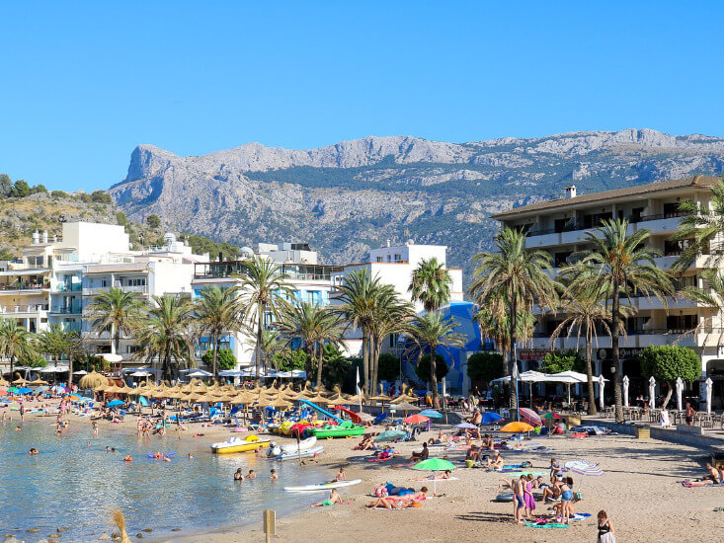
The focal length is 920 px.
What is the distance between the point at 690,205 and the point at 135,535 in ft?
104

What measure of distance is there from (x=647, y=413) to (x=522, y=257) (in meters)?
11.5

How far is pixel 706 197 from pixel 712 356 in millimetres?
10726

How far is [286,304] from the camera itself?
72.6 m

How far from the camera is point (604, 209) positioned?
66.0m

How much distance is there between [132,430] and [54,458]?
633 inches

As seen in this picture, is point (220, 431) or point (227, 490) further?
point (220, 431)

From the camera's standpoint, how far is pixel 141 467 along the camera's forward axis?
46784 mm

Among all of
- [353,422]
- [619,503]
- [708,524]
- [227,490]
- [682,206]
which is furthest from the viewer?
[353,422]

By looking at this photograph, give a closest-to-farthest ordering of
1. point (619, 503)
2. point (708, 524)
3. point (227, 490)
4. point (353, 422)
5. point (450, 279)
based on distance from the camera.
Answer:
point (708, 524) < point (619, 503) < point (227, 490) < point (353, 422) < point (450, 279)

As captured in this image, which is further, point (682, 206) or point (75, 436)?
point (75, 436)

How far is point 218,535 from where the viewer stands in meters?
28.9

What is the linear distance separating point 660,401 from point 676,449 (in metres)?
18.3

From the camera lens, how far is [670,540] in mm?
23849

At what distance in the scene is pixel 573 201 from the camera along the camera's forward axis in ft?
224

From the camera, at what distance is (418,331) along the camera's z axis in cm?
6783

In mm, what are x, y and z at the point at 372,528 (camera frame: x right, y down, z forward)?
(334, 7881, 28279)

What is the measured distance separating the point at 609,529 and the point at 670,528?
15.4 ft

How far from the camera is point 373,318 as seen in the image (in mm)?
66807

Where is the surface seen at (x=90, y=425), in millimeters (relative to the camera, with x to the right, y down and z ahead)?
(-20862, 11800, 71177)

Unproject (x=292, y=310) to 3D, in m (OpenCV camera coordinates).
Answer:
(-5.57, 3.14, 74.44)

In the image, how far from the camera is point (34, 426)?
6972 cm
